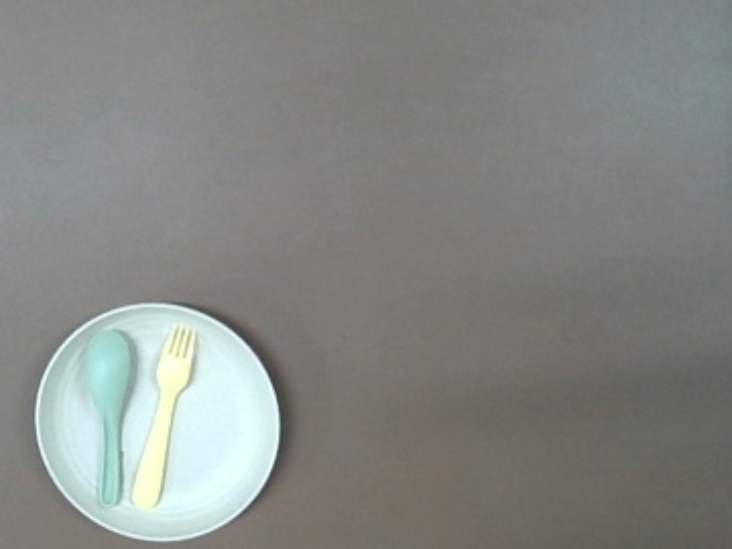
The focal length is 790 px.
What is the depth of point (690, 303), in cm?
62.8
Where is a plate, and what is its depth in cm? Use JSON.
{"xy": [224, 446], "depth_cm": 65.8}
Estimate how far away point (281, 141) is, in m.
0.618
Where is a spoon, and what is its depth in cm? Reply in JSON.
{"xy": [106, 350], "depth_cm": 63.3}
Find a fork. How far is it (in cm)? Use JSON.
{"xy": [179, 350], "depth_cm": 64.1}
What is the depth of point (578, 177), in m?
0.615
